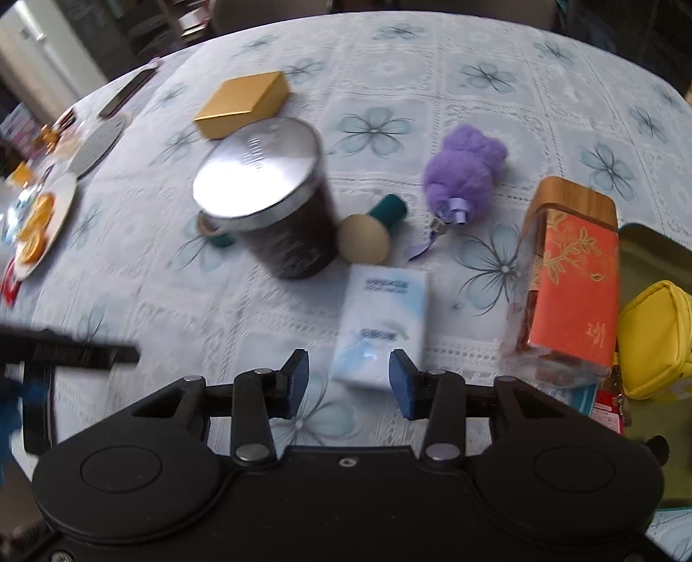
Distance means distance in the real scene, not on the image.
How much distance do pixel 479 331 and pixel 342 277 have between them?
0.10 meters

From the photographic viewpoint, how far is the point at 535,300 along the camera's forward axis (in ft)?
0.49

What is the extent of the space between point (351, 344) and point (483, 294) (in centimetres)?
10.1

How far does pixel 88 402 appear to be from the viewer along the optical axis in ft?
0.76

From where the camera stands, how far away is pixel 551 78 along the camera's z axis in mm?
303

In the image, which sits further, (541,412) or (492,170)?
(492,170)

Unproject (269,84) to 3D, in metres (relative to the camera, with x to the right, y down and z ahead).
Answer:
(-0.088, -0.222, 0.307)

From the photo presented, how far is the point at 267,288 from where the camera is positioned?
0.806 ft

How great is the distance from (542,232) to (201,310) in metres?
0.26

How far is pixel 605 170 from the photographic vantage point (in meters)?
0.24

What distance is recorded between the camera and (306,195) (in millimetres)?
168

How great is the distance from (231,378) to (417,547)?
0.21 meters

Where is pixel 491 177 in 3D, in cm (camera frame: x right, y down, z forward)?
(10.8, -7.9, 21.9)

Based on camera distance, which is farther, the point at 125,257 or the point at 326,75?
the point at 326,75

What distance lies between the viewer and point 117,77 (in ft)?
5.40

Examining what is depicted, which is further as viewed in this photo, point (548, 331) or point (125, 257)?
point (125, 257)

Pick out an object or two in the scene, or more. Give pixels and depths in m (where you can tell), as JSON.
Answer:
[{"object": "purple plush pompom", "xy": [465, 169], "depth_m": 0.213}, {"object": "wood-topped case", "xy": [570, 276], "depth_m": 0.146}, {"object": "yellow pouch", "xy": [652, 341]}, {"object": "metal lid", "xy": [268, 194], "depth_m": 0.160}, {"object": "teal handle", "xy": [390, 209], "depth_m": 0.234}, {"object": "green tin", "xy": [649, 238]}]

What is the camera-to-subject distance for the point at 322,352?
0.22 metres
